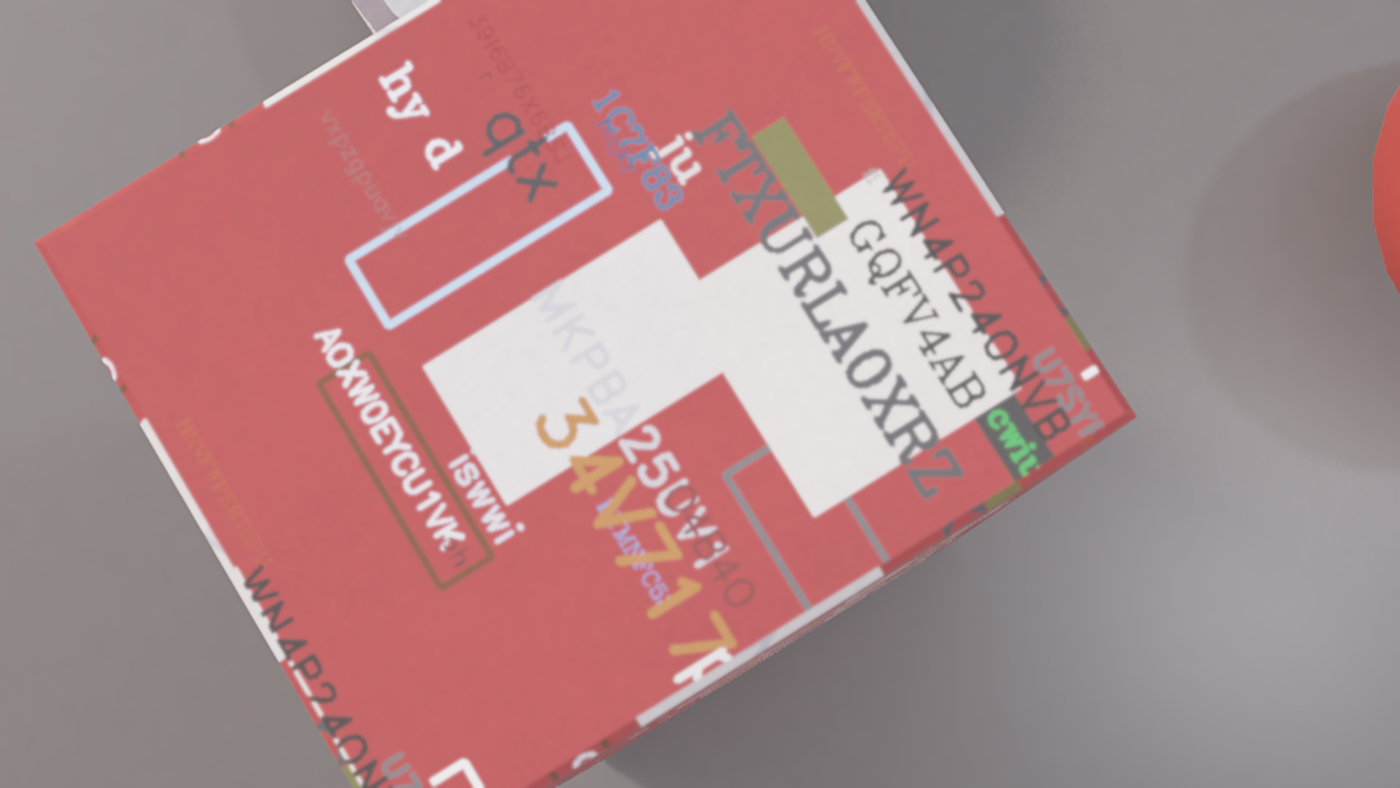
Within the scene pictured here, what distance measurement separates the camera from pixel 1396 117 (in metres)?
0.332

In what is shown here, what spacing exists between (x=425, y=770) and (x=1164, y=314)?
8.71 inches

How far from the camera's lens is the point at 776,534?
0.177 m

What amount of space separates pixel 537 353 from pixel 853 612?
7.55 inches

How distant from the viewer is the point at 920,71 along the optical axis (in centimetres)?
37.4

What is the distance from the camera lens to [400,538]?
17.8 centimetres

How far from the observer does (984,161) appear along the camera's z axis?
1.218ft

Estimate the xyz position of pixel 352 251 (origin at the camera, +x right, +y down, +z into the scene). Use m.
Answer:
(-0.029, -0.012, 0.181)

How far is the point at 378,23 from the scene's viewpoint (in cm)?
34.5

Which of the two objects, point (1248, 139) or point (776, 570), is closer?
point (776, 570)

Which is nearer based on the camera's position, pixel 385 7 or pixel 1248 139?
pixel 385 7

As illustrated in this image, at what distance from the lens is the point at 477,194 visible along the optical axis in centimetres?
18.1

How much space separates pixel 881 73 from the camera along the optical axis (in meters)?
0.181

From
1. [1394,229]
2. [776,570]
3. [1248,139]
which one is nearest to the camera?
[776,570]

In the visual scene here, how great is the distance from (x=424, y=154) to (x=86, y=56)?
219 millimetres

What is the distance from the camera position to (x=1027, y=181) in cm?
37.0

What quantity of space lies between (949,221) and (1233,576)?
0.199 metres

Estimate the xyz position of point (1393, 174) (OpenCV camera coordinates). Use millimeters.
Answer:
(107, -34, 330)

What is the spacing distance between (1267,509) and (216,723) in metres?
0.182

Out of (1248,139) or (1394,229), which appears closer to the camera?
(1394,229)

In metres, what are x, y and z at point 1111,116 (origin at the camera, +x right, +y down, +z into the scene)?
(0.071, -0.048, 0.371)

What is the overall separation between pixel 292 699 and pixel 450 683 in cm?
19.7

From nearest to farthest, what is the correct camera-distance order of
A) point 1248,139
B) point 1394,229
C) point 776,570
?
1. point 776,570
2. point 1394,229
3. point 1248,139
